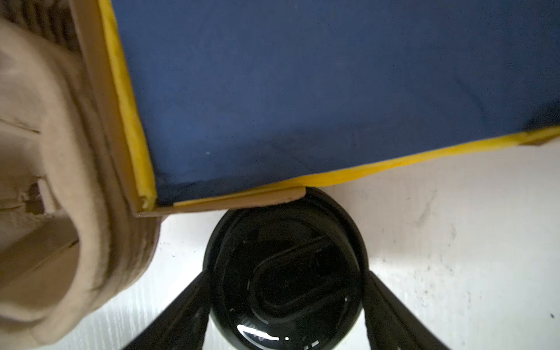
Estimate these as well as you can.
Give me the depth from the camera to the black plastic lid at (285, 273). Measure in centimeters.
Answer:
roughly 9.5 centimeters
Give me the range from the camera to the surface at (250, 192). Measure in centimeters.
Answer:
roughly 7.7 centimeters
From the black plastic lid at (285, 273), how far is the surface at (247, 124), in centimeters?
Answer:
roughly 6.8 centimeters
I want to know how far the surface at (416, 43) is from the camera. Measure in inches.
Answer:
roughly 2.7 inches
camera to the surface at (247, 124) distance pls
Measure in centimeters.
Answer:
roughly 7.6 centimeters
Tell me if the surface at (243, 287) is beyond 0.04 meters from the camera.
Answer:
yes
